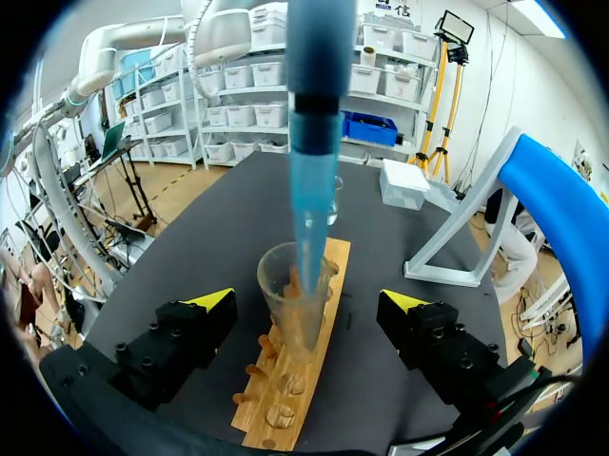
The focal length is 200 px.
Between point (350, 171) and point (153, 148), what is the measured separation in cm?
326.7

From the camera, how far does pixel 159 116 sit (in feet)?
6.70

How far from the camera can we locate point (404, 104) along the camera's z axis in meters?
1.29

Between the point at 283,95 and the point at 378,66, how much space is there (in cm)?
107.5

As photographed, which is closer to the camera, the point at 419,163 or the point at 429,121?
the point at 429,121

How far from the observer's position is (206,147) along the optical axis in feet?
6.66

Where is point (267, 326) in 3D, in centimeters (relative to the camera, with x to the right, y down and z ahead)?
(-5.2, 13.4, 22.9)

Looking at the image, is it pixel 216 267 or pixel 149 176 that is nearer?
pixel 216 267

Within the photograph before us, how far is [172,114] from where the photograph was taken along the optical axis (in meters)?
2.34

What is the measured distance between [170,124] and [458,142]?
3.98 m

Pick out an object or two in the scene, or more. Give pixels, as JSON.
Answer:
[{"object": "rack", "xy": [286, 400]}, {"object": "clear test tube", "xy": [286, 314]}]

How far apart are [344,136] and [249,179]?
132.5 cm

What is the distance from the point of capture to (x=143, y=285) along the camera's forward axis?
24.5 centimetres

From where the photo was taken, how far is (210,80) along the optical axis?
1.51m

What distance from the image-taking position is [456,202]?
0.41 metres

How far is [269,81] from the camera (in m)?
1.48

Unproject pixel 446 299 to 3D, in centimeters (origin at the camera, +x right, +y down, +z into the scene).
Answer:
(22.4, 12.6, 25.1)

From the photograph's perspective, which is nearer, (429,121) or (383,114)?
(429,121)
